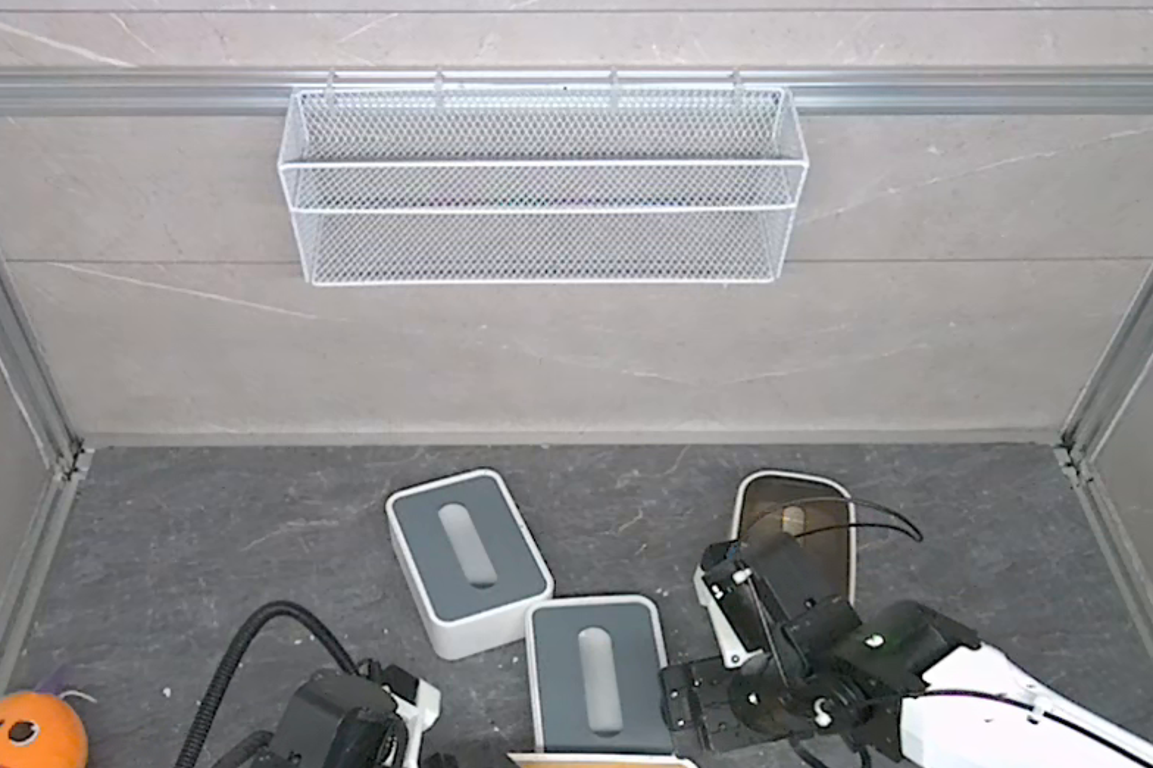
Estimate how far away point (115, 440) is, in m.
1.256
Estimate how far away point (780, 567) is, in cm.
66.0
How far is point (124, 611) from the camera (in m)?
1.084
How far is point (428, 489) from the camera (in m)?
1.112
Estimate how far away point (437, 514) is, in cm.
110.6
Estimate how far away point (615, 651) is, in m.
0.987
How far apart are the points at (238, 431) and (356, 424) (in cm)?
14.1
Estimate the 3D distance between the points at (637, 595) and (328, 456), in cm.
41.3
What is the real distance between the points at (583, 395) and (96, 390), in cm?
55.6
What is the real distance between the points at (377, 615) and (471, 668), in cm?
11.5
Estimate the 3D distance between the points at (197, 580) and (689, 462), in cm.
55.3
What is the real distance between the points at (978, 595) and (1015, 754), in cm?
61.2
